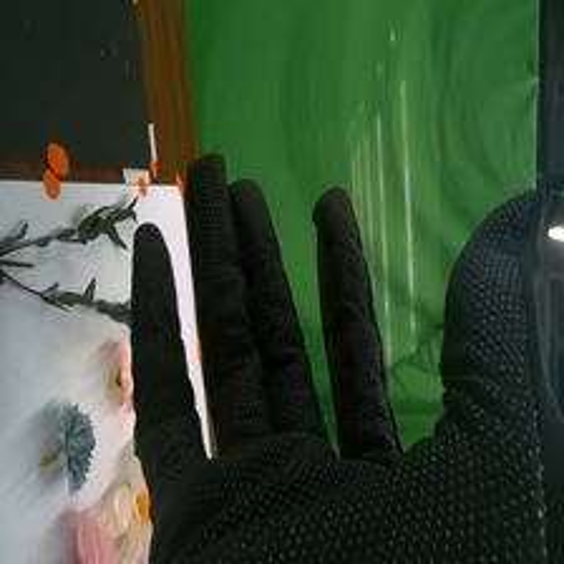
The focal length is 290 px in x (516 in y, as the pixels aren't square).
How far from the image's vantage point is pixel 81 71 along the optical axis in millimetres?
245

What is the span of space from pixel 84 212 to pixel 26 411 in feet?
0.32

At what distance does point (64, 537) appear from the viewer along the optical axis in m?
0.20

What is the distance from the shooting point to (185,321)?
15.36 inches

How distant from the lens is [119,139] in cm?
28.6

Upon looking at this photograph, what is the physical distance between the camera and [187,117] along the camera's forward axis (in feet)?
1.43

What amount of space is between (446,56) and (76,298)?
0.63 metres

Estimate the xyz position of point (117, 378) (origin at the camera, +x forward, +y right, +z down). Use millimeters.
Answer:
(261, -155, 51)

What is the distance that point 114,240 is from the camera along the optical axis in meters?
0.27

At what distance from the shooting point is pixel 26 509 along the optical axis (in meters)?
0.18

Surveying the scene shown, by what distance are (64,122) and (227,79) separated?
1.032 ft

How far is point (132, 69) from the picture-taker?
0.31m

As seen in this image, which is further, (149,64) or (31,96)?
(149,64)

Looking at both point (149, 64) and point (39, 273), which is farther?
point (149, 64)

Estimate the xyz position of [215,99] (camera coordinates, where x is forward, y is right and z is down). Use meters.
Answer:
(0.505, -0.124, -0.181)

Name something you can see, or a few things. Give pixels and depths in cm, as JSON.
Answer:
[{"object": "pink bloom", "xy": [91, 540], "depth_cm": 20.2}, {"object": "blue flower", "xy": [76, 446], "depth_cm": 19.3}]

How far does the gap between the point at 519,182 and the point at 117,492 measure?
729 mm

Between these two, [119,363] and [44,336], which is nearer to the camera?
[44,336]
